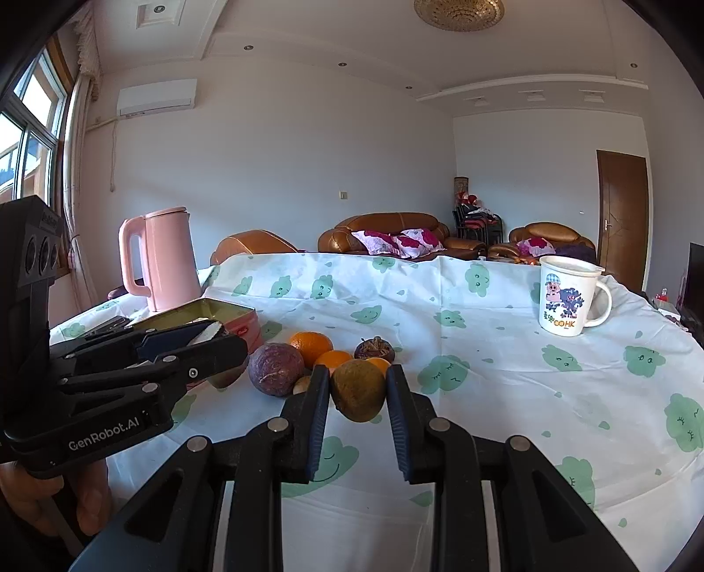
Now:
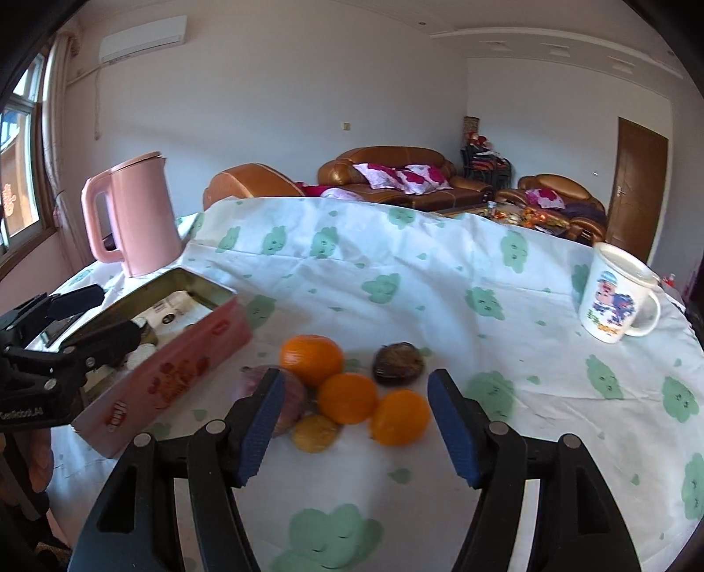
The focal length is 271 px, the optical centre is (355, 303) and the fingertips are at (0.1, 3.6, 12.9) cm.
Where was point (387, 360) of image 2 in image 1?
[365, 347]
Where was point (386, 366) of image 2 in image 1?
[364, 351]
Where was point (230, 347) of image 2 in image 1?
[249, 348]
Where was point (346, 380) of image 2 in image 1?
[334, 353]
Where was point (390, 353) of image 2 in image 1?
[368, 343]
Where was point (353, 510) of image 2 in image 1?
[337, 440]
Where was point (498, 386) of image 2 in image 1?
[455, 363]
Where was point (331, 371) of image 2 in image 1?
[324, 350]
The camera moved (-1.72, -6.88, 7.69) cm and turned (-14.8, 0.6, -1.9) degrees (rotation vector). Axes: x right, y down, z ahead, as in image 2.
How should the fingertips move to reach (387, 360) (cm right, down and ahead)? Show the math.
Same point in image 1: (365, 347)
Lens distortion: small
Without the rotation = (365, 347) rotated by (14.8, -0.6, 1.9) degrees = (362, 277)
Disparity in y = 277 - 360 = -83 px
Pixels from centre = 277 - 303 = -26 px
Depth = (focal length × move down - pixels from centre × move ahead) / disparity = (271 × (-6.88) - (-26) × 7.69) / (-83) = (-1864.48 - (-199.94)) / (-83) = -1664.54 / (-83) = 20.1 cm
Right of the camera = (x - centre x) × depth / focal length = (387 - 355) × 20.1 / 271 = 2.4 cm
Down from the camera = (y - centre y) × depth / focal length = (360 - 303) × 20.1 / 271 = 4.2 cm
Offset = (right, down, depth) - fingertips = (2.4, 4.2, 20.1) - (0.1, 3.6, 12.9) = (2.3, 0.6, 7.2) cm
Between the fingers? no
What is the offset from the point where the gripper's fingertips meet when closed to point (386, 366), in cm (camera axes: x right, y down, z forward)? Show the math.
Same point in image 1: (364, 351)
Lens distortion: small
Without the rotation = (364, 351) rotated by (14.8, -0.6, 1.9) degrees = (361, 281)
Disparity in y = 281 - 366 = -85 px
Pixels from centre = 281 - 303 = -22 px
Depth = (focal length × move down - pixels from centre × move ahead) / disparity = (271 × (-6.88) - (-22) × 7.69) / (-85) = (-1864.48 - (-169.18)) / (-85) = -1695.3 / (-85) = 19.9 cm
Right of the camera ≈ 2.4 cm
Down from the camera ≈ 4.8 cm
Offset = (right, down, depth) - fingertips = (2.4, 4.8, 19.9) - (0.1, 3.6, 12.9) = (2.3, 1.2, 7.0) cm
Between the fingers? no
